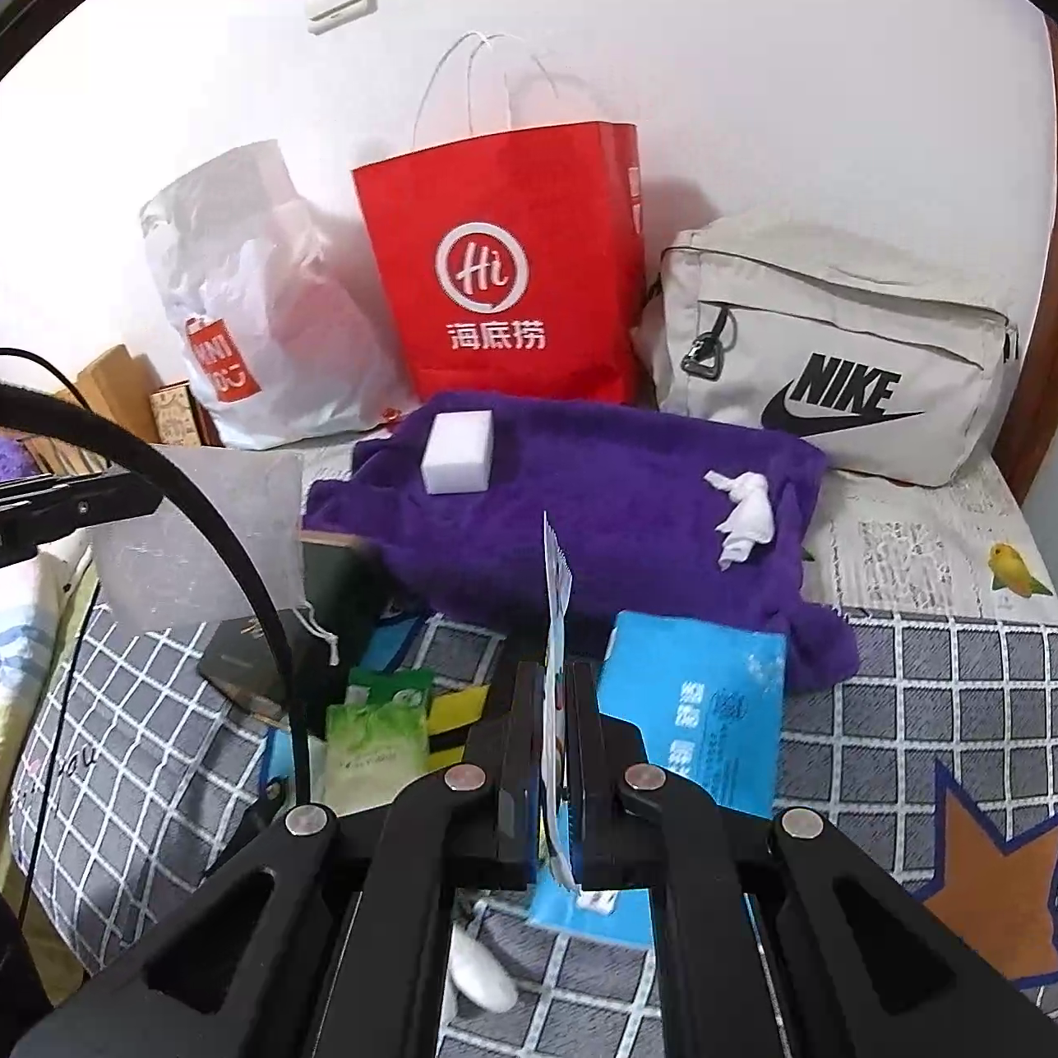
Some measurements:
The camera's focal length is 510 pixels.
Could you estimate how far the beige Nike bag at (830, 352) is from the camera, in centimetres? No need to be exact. Approx. 33 cm.
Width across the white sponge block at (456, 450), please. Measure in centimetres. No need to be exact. Approx. 6 cm.
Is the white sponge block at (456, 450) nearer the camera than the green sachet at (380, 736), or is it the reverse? The green sachet.
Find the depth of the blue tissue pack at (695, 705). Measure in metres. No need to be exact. Approx. 0.21 m.
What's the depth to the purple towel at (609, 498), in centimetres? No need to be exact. Approx. 39 cm.
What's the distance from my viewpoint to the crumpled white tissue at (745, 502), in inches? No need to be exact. Approx. 13 in.
